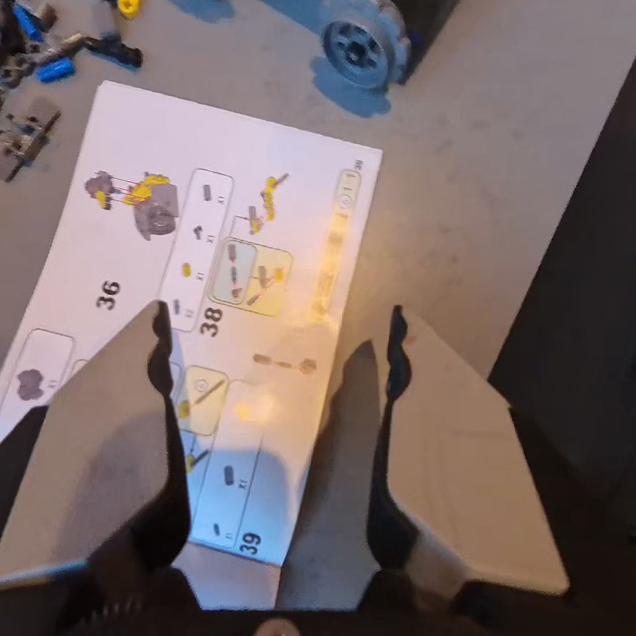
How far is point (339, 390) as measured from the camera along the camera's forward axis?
0.608 feet

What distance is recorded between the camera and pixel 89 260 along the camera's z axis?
7.01 inches

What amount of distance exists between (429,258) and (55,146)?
17.0 centimetres

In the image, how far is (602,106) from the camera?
0.211 metres

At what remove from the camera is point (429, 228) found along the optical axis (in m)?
0.198

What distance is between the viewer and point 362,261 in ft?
0.633

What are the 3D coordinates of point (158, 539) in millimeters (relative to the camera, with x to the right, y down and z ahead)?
(-26, 36, 66)

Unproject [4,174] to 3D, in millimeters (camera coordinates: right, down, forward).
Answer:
(-135, -61, 179)

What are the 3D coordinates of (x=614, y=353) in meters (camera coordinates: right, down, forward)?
(0.190, 0.025, 0.297)

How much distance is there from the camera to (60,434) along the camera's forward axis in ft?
0.254

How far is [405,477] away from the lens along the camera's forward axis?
0.075 meters

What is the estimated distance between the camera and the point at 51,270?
0.175 m

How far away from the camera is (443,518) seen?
0.224ft

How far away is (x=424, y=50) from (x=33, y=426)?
0.211 m
